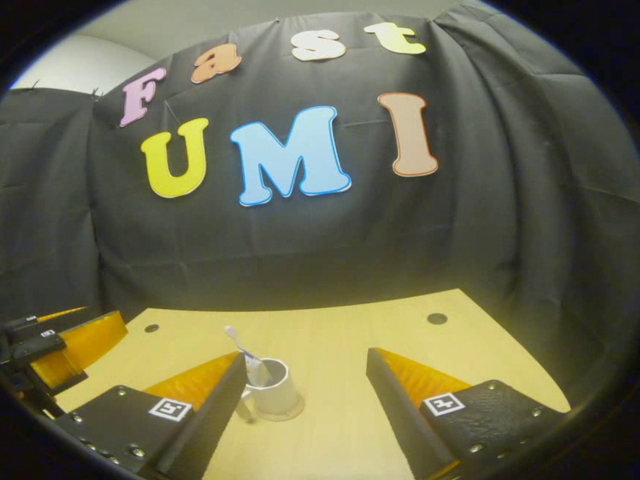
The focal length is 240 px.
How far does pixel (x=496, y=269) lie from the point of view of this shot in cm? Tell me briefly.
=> Pixel (x=496, y=269) sits 70.0 centimeters from the camera.
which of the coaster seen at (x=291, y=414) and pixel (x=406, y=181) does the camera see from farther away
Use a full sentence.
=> Between the coaster seen at (x=291, y=414) and pixel (x=406, y=181), the object deeper in the scene is pixel (x=406, y=181).
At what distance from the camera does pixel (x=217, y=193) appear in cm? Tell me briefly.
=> The distance from the camera to pixel (x=217, y=193) is 73.9 centimeters.
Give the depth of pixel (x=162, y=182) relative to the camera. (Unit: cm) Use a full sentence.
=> By my estimate, pixel (x=162, y=182) is 73.5 centimeters from the camera.
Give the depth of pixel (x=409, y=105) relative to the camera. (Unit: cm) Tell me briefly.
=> Measured from the camera, pixel (x=409, y=105) is 63.1 centimeters away.
